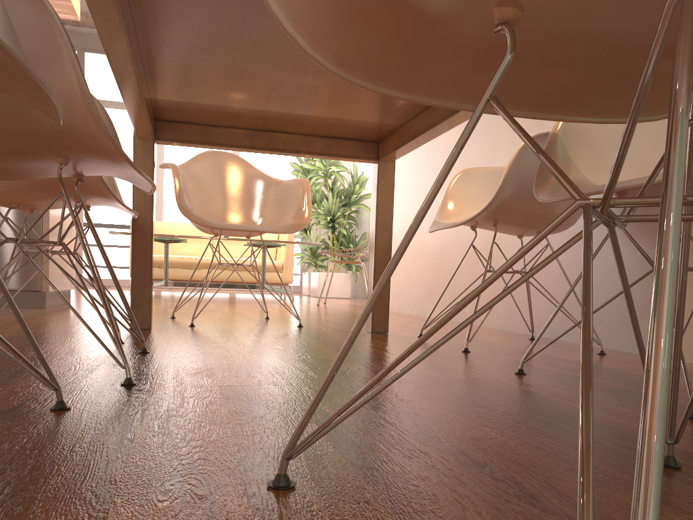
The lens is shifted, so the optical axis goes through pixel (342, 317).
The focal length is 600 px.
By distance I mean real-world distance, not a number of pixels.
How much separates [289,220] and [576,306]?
1295mm

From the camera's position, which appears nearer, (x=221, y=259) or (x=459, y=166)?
(x=459, y=166)

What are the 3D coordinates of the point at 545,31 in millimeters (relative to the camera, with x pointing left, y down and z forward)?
(-176, -248, 516)

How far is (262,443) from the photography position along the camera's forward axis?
769mm

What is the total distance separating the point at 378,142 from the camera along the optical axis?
2.45m

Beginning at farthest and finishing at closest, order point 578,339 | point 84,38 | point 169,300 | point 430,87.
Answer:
point 84,38, point 169,300, point 578,339, point 430,87

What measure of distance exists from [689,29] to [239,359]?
4.43ft

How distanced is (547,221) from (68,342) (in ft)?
5.17

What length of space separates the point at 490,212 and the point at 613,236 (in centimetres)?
151

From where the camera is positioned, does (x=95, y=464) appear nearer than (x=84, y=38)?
Yes

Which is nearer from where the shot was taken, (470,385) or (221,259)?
(470,385)

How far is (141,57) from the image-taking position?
1.59m

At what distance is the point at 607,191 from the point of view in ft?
1.27

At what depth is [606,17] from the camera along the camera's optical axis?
0.47 meters

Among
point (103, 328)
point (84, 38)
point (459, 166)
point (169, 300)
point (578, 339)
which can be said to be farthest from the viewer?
point (84, 38)

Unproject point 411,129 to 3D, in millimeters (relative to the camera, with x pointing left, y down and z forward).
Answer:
(-241, -657, 2083)

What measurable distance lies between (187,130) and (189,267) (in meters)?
4.45

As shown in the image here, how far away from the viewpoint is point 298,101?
1932 millimetres

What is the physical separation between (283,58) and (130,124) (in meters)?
7.28

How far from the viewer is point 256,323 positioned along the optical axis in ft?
9.04

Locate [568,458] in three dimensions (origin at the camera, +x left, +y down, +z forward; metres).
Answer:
(-0.29, 0.18, 0.76)

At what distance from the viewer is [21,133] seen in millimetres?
1103

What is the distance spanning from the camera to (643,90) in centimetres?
34
